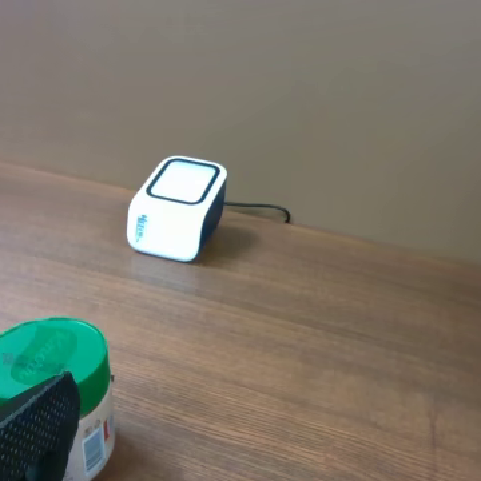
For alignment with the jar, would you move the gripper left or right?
left

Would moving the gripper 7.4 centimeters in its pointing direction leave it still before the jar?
yes

